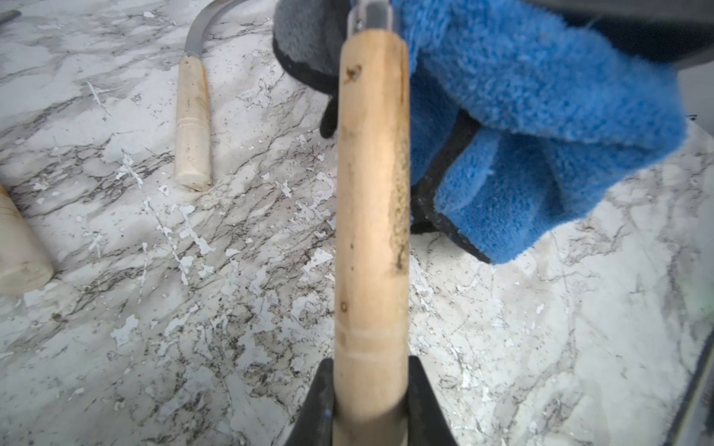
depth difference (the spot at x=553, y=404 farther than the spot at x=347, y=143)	4 inches.
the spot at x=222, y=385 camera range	6 inches.
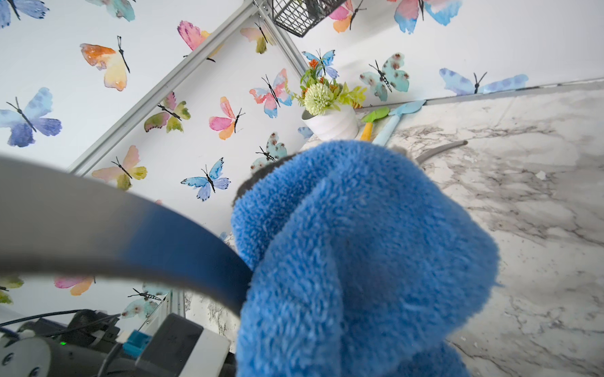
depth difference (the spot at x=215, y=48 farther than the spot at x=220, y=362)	20 inches.
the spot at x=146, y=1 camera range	22 inches.
